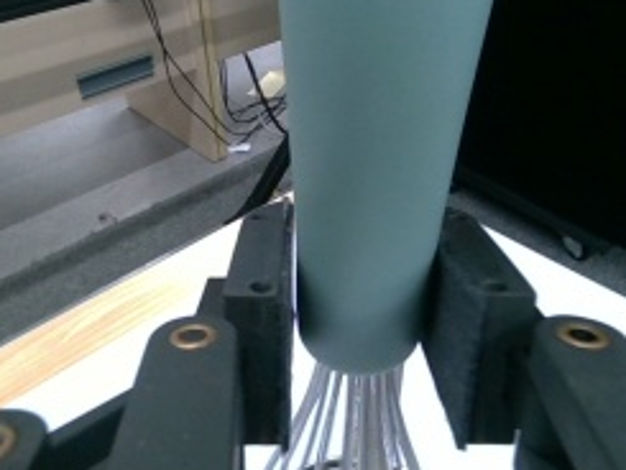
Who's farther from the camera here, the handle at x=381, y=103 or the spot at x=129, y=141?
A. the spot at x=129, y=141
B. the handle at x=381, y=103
A.
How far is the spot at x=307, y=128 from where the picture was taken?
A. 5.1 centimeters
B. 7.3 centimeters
B.
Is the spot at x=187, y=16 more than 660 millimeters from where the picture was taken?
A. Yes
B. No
A.
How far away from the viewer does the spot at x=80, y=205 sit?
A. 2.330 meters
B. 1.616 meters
B.
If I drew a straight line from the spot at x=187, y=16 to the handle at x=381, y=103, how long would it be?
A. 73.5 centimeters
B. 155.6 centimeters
B.
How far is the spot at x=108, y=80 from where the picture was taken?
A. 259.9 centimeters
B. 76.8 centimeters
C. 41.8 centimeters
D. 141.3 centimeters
D.
